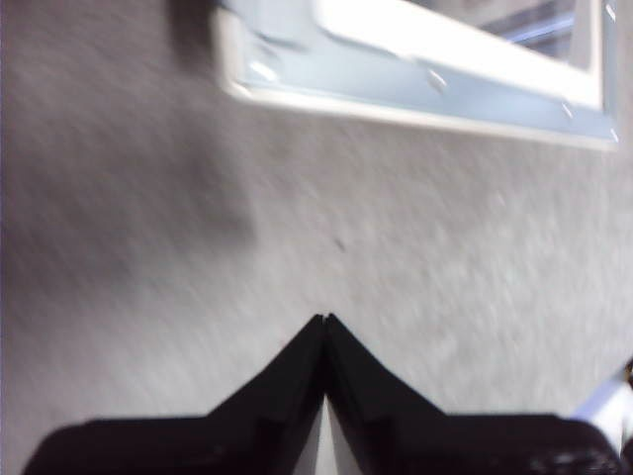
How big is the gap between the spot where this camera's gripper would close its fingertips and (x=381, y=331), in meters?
0.102

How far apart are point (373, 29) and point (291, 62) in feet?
0.121

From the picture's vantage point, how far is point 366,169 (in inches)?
8.20

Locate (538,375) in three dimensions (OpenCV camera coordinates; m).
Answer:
(0.164, 0.105, 0.345)

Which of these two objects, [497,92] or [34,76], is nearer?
[34,76]

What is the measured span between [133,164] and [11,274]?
0.045m

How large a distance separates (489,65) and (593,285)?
31.4 cm

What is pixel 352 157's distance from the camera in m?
0.202

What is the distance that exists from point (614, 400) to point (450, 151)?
0.404m

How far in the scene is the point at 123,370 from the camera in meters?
0.139

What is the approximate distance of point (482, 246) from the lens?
0.921 ft

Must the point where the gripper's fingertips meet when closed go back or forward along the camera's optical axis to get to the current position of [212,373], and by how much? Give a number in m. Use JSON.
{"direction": "forward", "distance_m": 0.037}

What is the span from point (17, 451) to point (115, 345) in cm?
3.6

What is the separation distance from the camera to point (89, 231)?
0.132m

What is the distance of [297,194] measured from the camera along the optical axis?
182 millimetres

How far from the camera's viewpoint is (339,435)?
10.1 cm

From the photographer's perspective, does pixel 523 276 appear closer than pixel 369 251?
No

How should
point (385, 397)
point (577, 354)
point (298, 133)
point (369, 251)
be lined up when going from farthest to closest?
point (577, 354) → point (369, 251) → point (298, 133) → point (385, 397)

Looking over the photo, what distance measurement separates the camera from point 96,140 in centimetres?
13.2

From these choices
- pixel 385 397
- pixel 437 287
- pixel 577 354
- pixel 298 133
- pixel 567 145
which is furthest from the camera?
pixel 577 354

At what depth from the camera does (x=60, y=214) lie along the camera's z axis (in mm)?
127

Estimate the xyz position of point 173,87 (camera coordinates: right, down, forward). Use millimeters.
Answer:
(-49, -49, 147)

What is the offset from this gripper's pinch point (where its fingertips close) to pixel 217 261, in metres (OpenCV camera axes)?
(-0.039, -0.021, 0.036)

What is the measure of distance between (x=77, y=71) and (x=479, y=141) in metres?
0.218

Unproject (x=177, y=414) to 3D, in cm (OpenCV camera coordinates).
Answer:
(-4.9, 5.9, 15.2)

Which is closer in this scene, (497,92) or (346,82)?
(346,82)

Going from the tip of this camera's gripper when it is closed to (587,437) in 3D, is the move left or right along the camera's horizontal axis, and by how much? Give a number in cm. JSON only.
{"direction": "right", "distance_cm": 3.0}
